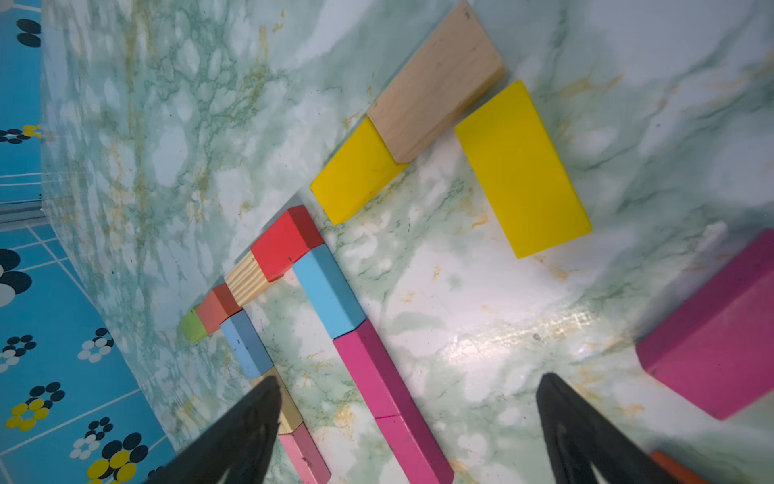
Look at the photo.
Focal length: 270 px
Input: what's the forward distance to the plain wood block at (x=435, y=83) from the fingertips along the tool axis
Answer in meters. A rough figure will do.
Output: 0.07 meters.
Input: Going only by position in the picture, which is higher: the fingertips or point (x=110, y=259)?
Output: Point (x=110, y=259).
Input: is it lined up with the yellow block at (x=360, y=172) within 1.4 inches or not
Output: Nope.
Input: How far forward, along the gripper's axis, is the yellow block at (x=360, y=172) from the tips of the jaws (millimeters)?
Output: 82 millimeters.
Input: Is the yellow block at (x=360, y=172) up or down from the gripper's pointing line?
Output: Up.
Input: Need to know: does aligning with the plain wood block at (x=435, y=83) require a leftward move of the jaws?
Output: Nope.
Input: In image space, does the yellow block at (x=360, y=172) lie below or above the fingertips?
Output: Above.
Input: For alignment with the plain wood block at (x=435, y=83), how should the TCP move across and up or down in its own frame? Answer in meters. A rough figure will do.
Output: Right 0.01 meters, up 0.09 meters.
